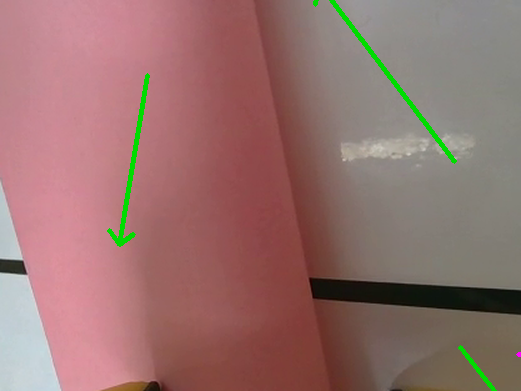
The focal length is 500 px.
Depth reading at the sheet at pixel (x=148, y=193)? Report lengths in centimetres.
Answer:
About 8.3 centimeters.
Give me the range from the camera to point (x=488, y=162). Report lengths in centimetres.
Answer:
About 6.7 centimeters.
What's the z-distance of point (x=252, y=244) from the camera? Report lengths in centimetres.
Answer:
About 7.6 centimeters.
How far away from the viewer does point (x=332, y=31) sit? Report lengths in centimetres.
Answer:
About 7.5 centimeters.
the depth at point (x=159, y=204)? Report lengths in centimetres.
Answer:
About 8.3 centimeters.
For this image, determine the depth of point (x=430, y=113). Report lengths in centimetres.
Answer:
About 7.0 centimeters.
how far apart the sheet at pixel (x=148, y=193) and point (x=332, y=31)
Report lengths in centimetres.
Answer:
About 3.9 centimeters.
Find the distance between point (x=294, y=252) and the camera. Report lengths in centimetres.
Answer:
About 7.7 centimeters.
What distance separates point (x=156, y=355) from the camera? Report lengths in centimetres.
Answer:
About 9.0 centimeters.
